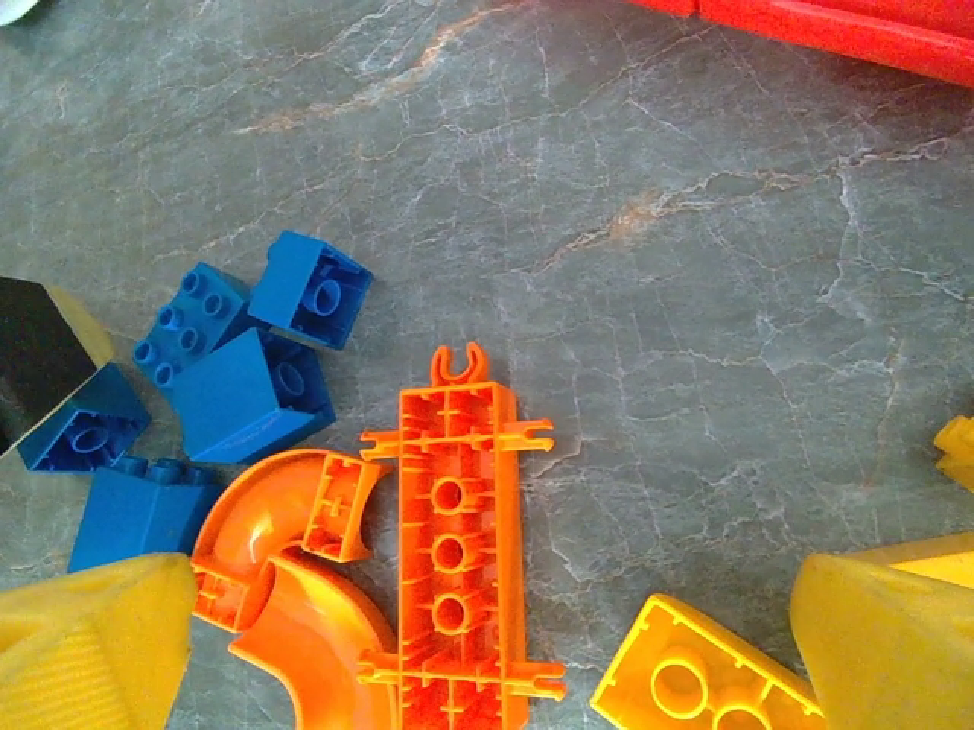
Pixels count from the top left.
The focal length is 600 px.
**Question:** If the goal is to get the yellow brick at (700, 677) nearer the photo's vertical midline, should I tap its right or left side?
Options: left | right
**Answer:** right

**Question:** If the image is split into two equal columns numbered 0 and 1 from the left, which holds the yellow brick at (700, 677), column 0 or column 1?
Options: column 0 | column 1
**Answer:** column 1

